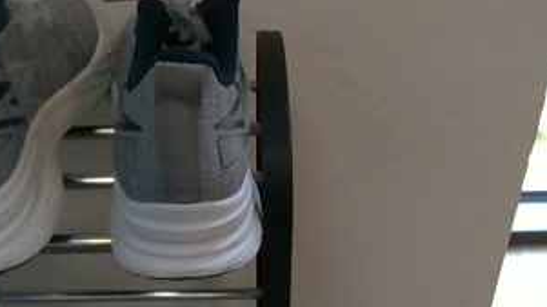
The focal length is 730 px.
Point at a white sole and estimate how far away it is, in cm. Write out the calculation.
Position in the image: (162, 240)
Endpoints: (111, 234), (260, 224)
Size in pixels = √((260 − 111)² + (234 − 224)²) = 149 px
Physical size ≈ 8.0 cm
Distance = focal length × physical size ÷ size in pixels = 730 × 8.0 ÷ 149 = 39.2 cm
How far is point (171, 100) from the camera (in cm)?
35.9
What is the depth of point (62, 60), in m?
0.438
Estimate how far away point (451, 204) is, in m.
0.691
